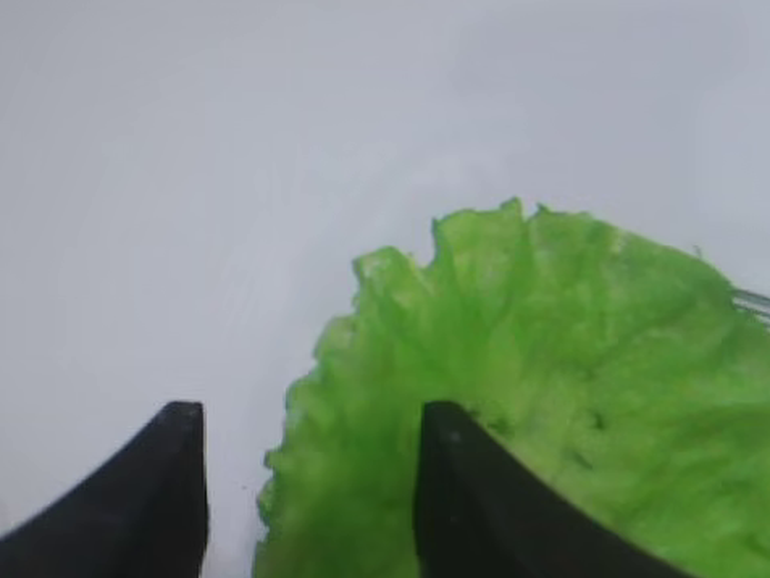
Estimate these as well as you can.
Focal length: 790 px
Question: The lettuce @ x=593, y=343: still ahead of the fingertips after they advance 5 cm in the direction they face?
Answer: no

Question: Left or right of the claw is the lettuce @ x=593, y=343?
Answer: right

